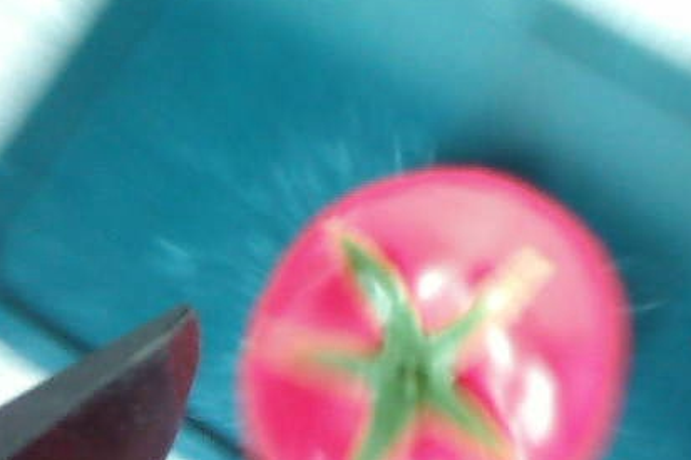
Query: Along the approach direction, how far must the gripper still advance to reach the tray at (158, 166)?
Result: That'd be 86 mm.
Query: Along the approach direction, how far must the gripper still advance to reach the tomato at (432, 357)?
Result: That'd be 11 mm.
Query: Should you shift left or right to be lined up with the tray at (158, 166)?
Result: Left for the tray at (158, 166).
